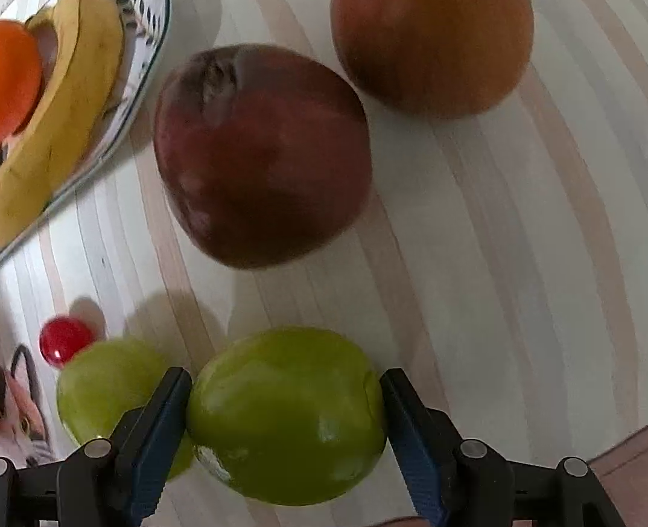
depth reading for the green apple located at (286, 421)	9 cm
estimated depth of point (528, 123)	12 cm
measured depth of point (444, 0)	7 cm
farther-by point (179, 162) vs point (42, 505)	4 cm
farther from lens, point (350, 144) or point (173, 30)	point (173, 30)
